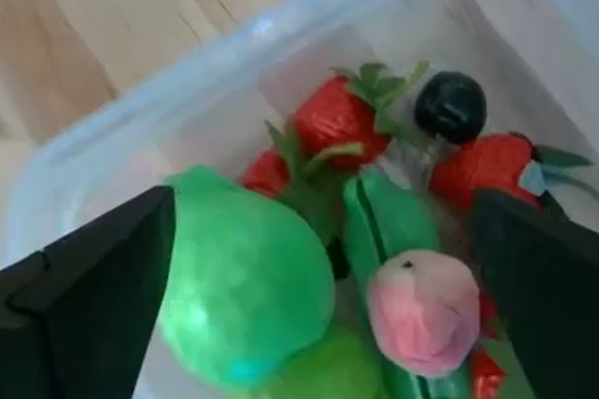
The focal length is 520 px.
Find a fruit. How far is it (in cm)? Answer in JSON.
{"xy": [421, 291], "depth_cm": 13.8}
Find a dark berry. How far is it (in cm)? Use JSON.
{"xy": [450, 110], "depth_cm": 17.1}
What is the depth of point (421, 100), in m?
0.177
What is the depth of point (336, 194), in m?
0.167
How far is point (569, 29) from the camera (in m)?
0.190
